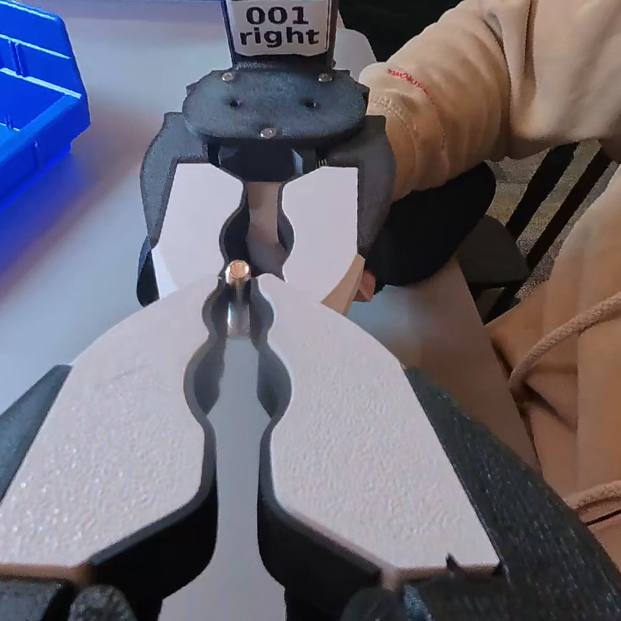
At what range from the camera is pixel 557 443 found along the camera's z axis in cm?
31.9

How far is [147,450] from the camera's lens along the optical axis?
0.076 meters

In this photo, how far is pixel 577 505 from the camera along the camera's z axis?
0.894 ft

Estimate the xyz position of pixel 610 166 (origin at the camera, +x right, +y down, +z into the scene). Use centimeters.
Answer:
(60.1, -29.6, 119.6)

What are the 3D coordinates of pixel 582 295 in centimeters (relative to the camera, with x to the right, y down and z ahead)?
(14.5, -0.8, 31.4)

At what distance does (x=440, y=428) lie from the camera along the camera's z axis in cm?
8.7

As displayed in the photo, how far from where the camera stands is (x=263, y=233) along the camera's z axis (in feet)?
0.730

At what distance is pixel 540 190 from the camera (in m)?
0.855

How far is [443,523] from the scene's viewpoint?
2.82 inches

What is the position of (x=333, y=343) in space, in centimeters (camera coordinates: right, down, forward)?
(0.3, 0.6, 10.4)

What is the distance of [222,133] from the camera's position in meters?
0.201

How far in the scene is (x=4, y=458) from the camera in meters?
0.072
